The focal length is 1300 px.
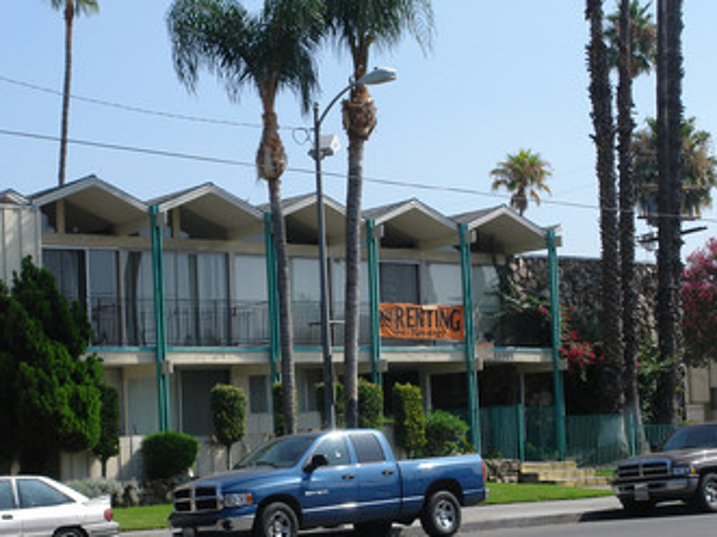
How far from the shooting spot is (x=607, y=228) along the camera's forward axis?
115 feet

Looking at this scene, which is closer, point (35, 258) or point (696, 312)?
point (35, 258)

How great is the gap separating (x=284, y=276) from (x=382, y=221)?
5375 mm

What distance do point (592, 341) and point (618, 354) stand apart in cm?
279

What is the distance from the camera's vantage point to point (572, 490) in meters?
29.5

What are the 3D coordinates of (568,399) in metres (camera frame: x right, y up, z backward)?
(6.03, -3.79, -38.26)

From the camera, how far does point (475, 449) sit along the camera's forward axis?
3362 centimetres

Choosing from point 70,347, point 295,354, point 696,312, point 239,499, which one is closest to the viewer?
point 239,499

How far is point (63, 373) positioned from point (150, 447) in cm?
318

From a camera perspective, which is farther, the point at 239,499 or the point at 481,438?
the point at 481,438

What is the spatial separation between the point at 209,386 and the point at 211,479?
13.3m

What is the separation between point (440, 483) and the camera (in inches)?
796

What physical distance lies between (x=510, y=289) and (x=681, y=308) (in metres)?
5.22

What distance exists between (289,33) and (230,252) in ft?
21.2

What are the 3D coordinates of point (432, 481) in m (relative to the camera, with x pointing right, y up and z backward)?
(1.12, -3.26, -20.02)

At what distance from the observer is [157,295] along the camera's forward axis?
28.7 m

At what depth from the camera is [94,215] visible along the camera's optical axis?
97.3 feet

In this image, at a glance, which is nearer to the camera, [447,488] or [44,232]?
[447,488]

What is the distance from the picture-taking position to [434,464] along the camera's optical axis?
20.1m

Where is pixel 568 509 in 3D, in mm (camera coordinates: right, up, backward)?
(3960, -4579, -25061)

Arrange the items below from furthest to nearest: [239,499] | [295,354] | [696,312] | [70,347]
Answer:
[696,312] → [295,354] → [70,347] → [239,499]

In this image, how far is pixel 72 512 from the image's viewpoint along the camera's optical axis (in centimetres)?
1710

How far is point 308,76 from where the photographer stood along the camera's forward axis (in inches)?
1105
